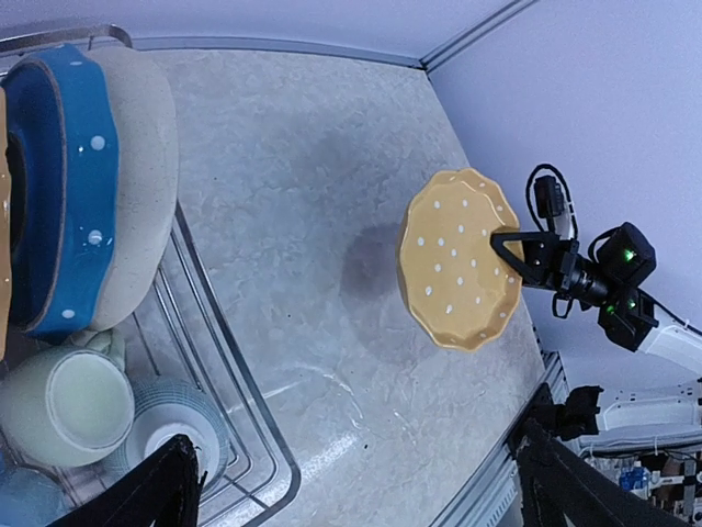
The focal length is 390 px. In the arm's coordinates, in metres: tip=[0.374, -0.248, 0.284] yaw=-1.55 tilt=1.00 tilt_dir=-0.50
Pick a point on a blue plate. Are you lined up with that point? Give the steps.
Blue plate: at (61, 132)
Where the gripper would land if lowered vertically: (181, 417)
Gap right in the picture ≈ -0.107 m
Gap up in the picture ≈ 0.125 m
Picture right, in the arm's axes = (cos(yaw), sin(yaw)) = (cos(-1.55), sin(-1.55)) = (0.021, -1.000)
Picture up, in the arm's axes = (-sin(yaw), cos(yaw)) = (1.000, 0.021)
Move = gap right × picture right + gap up × picture up = -0.107 × (0.021, -1.000) + 0.125 × (1.000, 0.021) = (0.123, 0.110) m
New position = tip + move = (0.374, -0.248) + (0.123, 0.110) = (0.497, -0.138) m
Distance to move = √(0.123² + 0.110²) = 0.165 m
Lined up (within 0.02 m)? 0.165 ≥ 0.02, so no
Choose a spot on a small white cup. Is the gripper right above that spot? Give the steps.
Small white cup: at (67, 400)
Where the gripper would land if lowered vertically: (181, 417)
Gap right in the picture ≈ -0.080 m
Gap up in the picture ≈ 0.006 m
Picture right, in the arm's axes = (cos(yaw), sin(yaw)) = (cos(-1.55), sin(-1.55)) = (0.021, -1.000)
Picture up, in the arm's axes = (-sin(yaw), cos(yaw)) = (1.000, 0.021)
Move = gap right × picture right + gap up × picture up = -0.080 × (0.021, -1.000) + 0.006 × (1.000, 0.021) = (0.004, 0.080) m
New position = tip + move = (0.374, -0.248) + (0.004, 0.080) = (0.378, -0.168) m
Distance to move = √(0.004² + 0.080²) = 0.080 m
Lined up (within 0.02 m)? 0.080 ≥ 0.02, so no
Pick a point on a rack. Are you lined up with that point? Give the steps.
Rack: at (179, 335)
Where the gripper would land if lowered vertically: (181, 417)
Gap right in the picture ≈ 0.009 m
Gap up in the picture ≈ 0.072 m
Picture right, in the arm's axes = (cos(yaw), sin(yaw)) = (cos(-1.55), sin(-1.55)) = (0.021, -1.000)
Picture up, in the arm's axes = (-sin(yaw), cos(yaw)) = (1.000, 0.021)
Move = gap right × picture right + gap up × picture up = 0.009 × (0.021, -1.000) + 0.072 × (1.000, 0.021) = (0.072, -0.007) m
New position = tip + move = (0.374, -0.248) + (0.072, -0.007) = (0.446, -0.255) m
Distance to move = √(0.072² + (-0.007)²) = 0.072 m
Lined up (within 0.02 m)? 0.072 ≥ 0.02, so no
